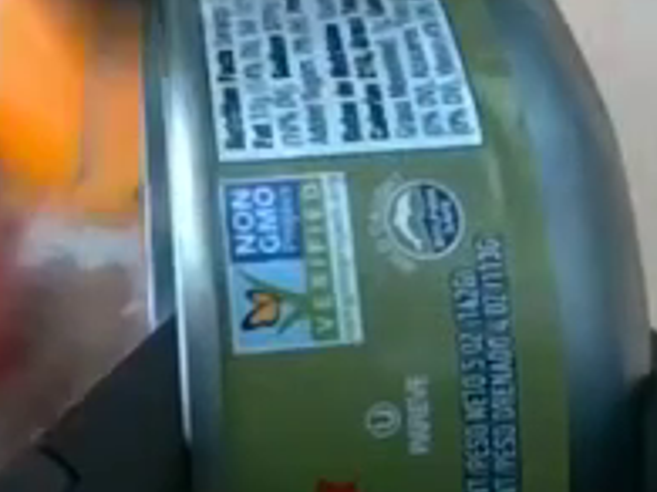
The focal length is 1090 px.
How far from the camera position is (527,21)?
100 millimetres

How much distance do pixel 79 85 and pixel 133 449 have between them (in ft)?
0.577

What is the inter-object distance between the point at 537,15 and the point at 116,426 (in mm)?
54

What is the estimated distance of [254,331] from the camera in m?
0.082

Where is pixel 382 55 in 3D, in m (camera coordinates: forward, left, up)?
(0.094, -0.005, 0.017)

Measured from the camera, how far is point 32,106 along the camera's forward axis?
0.242 meters

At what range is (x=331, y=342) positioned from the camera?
0.083 meters

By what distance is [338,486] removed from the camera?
8.2cm

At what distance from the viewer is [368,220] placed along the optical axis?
8.6 cm

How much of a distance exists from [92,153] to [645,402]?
0.180 metres

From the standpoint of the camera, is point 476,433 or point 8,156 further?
point 8,156

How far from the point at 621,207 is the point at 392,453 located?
29 mm

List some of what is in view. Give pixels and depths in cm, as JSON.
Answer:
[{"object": "can", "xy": [368, 311], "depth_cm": 8.3}]

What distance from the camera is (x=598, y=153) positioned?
0.306ft

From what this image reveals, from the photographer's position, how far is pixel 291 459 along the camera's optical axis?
82 millimetres

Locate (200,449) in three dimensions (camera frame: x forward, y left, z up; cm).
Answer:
(7.9, 0.9, -1.4)
